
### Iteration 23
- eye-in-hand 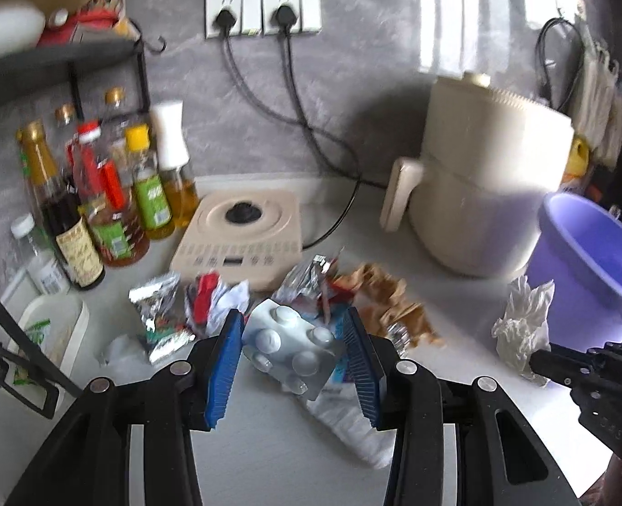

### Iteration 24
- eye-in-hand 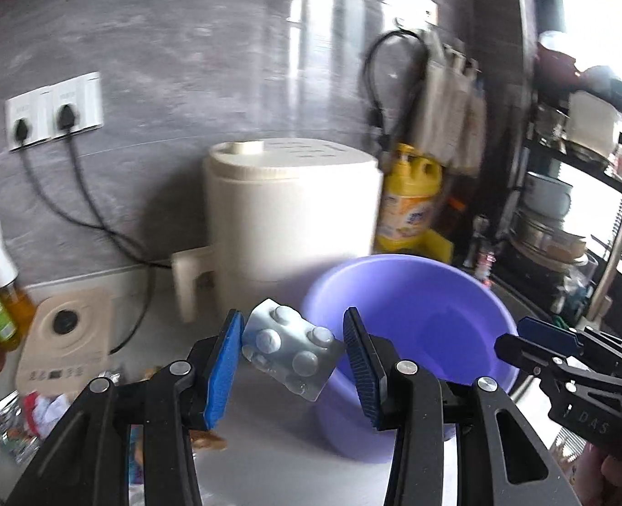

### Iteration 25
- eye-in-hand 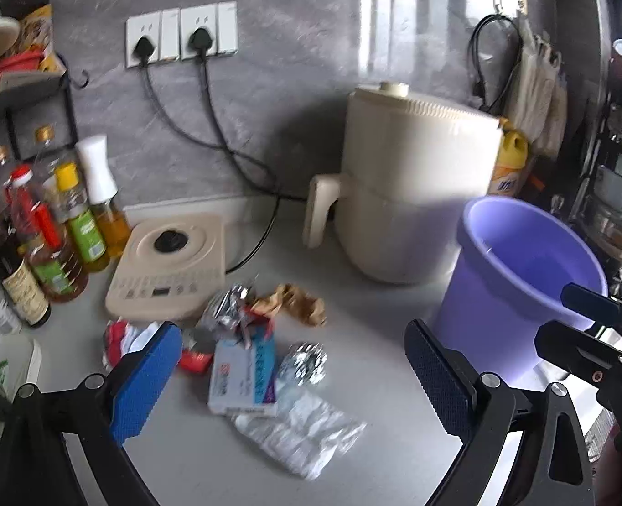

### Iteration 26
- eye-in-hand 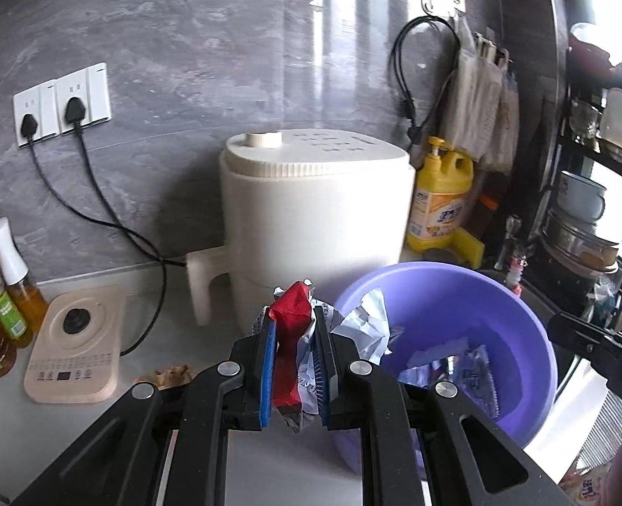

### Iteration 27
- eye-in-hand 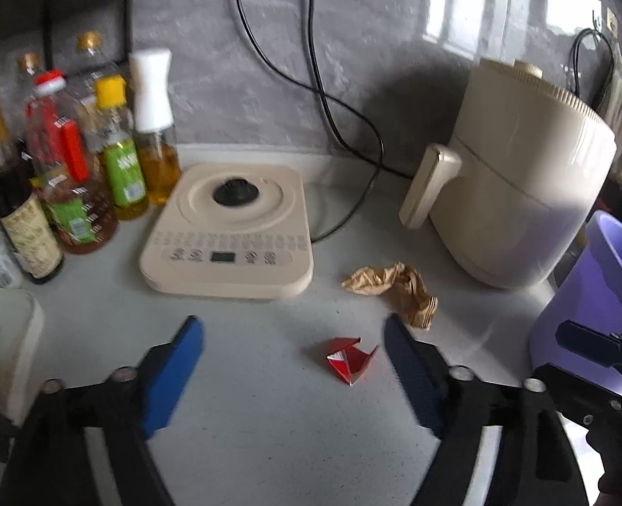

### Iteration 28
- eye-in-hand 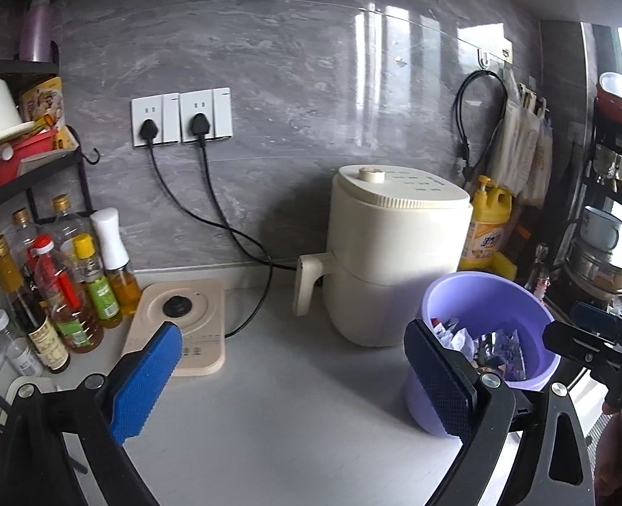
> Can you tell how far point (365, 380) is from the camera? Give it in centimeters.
~38.6 cm
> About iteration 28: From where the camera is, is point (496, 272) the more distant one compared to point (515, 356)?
yes
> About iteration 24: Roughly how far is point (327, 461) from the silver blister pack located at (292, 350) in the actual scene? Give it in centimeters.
~23.1 cm
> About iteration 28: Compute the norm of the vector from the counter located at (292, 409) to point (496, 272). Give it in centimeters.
~61.5 cm
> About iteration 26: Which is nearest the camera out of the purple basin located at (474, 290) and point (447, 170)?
the purple basin located at (474, 290)
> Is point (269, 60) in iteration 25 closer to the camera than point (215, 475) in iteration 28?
no
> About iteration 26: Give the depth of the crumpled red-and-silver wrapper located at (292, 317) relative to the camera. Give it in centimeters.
~11.5 cm
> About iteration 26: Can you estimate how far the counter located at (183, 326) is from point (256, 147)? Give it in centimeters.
~28.6 cm
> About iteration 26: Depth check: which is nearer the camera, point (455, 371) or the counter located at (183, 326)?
point (455, 371)
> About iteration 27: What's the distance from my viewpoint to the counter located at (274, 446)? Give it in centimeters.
~16.5 cm
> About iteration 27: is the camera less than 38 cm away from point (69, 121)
yes
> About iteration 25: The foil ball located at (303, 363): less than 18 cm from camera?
no
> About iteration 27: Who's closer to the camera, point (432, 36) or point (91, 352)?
point (91, 352)
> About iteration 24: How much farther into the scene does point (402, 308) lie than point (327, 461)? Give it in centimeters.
~7.2 cm
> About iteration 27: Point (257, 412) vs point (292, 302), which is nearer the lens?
point (257, 412)
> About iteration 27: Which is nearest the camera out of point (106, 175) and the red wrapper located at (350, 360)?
the red wrapper located at (350, 360)
